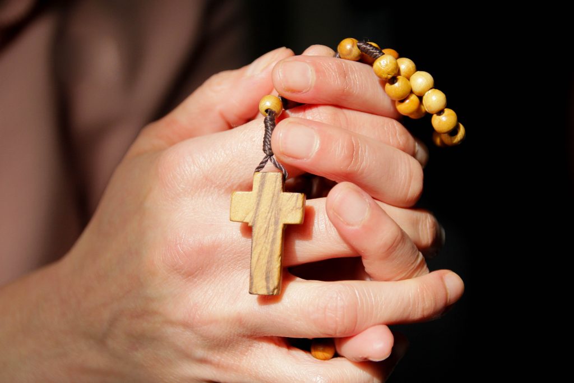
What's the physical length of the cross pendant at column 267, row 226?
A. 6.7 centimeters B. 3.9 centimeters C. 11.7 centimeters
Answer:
B
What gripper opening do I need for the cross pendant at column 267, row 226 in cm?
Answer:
2.3 centimeters
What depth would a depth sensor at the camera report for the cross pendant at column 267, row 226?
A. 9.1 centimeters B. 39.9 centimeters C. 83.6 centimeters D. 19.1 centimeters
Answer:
D
